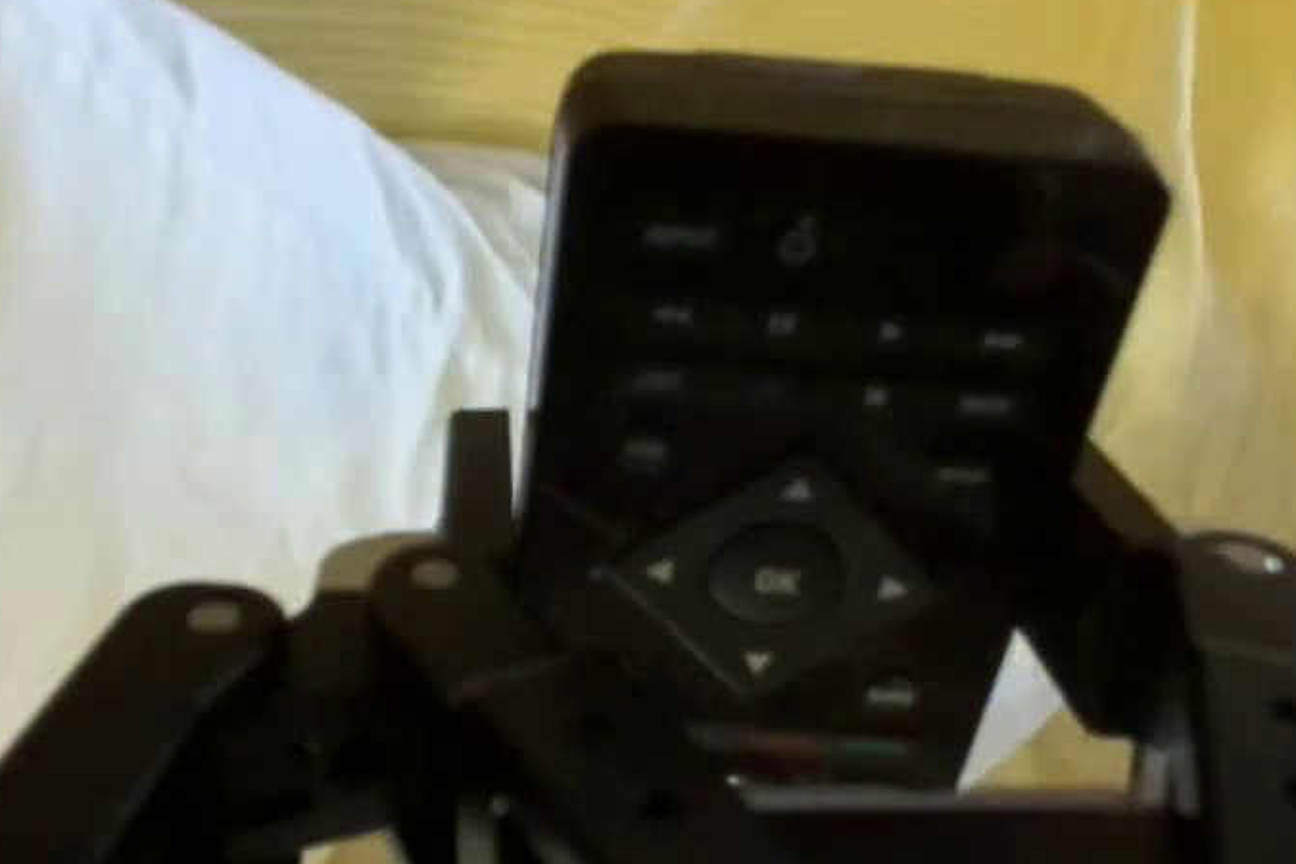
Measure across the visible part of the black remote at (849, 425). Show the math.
Actual size ≈ 5.3 cm
Edge pixels: (533, 394), (1080, 448)
Apparent size = √((1080 − 533)² + (448 − 394)²) = 550 px
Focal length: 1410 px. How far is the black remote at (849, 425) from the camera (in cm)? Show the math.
Depth = focal length × actual size ÷ apparent size = 1410 × 5.3 ÷ 550 = 13.6 cm
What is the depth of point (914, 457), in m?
0.14
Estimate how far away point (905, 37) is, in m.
0.50
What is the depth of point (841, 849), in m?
0.09
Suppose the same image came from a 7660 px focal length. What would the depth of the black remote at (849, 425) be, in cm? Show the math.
Depth = focal length × actual size ÷ apparent size = 7660 × 5.3 ÷ 550 = 73.8 cm
